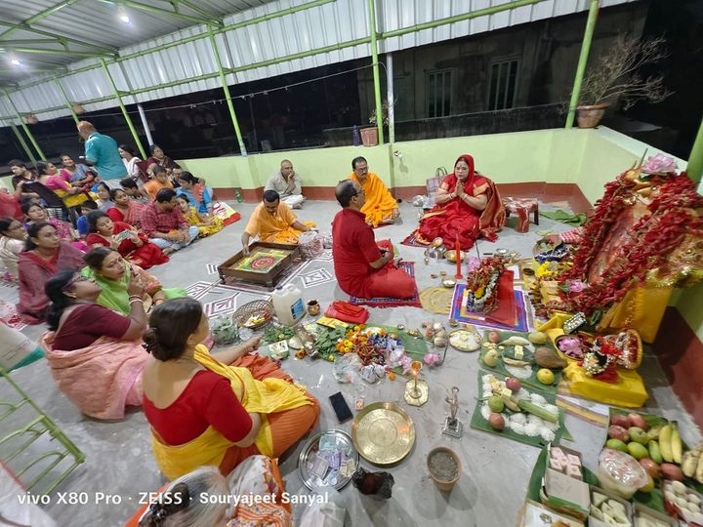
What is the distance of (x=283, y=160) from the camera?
23.2ft

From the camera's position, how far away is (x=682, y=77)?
4156 mm

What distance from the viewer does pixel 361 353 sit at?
2518 millimetres

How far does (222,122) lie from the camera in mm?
8781

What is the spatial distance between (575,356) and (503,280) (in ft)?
3.39

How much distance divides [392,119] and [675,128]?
14.6 feet

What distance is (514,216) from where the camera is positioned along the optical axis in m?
4.77

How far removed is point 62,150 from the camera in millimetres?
11016

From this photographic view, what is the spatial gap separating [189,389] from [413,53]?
735cm

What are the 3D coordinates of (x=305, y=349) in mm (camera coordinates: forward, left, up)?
(2688, 435, -811)

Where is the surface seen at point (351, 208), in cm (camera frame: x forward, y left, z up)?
(300, 1, 58)

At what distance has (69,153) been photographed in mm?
11094

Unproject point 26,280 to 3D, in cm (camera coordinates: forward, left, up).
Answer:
(358, 406, -21)

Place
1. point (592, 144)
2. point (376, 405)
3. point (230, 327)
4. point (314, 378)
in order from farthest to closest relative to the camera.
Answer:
1. point (592, 144)
2. point (230, 327)
3. point (314, 378)
4. point (376, 405)

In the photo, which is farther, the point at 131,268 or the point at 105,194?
the point at 105,194

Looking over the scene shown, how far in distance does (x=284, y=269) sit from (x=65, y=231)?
14.1 ft

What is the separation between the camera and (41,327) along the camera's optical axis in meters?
3.81

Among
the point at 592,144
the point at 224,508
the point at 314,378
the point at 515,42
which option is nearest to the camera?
the point at 224,508

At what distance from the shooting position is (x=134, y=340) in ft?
8.02

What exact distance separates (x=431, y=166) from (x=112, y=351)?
580 cm

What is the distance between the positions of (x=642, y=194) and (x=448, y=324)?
5.96 feet

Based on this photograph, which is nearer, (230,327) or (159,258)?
(230,327)
